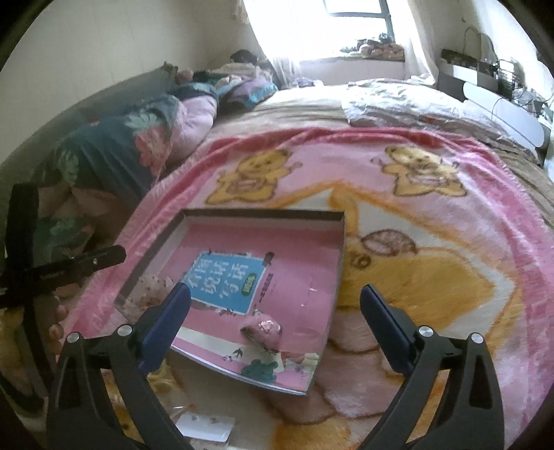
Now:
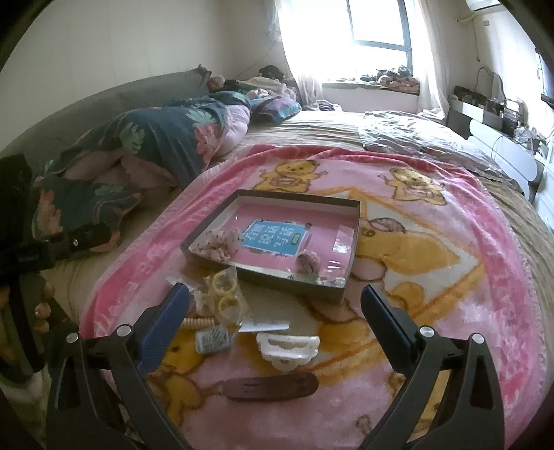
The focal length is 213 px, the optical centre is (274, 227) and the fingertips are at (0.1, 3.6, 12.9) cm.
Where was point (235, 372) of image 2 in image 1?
out of view
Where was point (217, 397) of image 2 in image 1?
out of view
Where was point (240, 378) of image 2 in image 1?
out of view
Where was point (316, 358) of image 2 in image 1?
out of view
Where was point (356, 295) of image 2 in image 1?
[336, 378]
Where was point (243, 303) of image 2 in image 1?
[178, 390]
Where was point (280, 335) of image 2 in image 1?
[218, 446]
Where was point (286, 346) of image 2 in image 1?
out of view
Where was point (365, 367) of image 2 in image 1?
out of view
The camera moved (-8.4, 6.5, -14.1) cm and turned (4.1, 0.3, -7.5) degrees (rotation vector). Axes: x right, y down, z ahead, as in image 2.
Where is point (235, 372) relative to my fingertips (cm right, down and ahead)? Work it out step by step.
Match in image 1: out of view, so can't triangulate
Estimated depth ≈ 21.5 cm
Right of the camera ≈ -4.8 cm
Down from the camera ≈ 18.0 cm
From the fingertips = (right, down, depth) − fingertips = (-4.8, 18.0, 21.5) − (0.1, 3.6, 12.9) = (-4.9, 14.4, 8.6) cm
If I closed now, would that point be between the fingertips? no
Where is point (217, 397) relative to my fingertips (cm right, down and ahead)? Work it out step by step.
Match in image 1: out of view, so can't triangulate
Estimated depth ≈ 19.0 cm
Right of the camera ≈ -6.9 cm
Down from the camera ≈ 20.6 cm
From the fingertips = (right, down, depth) − fingertips = (-6.9, 20.6, 19.0) − (0.1, 3.6, 12.9) = (-7.0, 17.0, 6.1) cm
If I closed now, would that point be between the fingertips? no
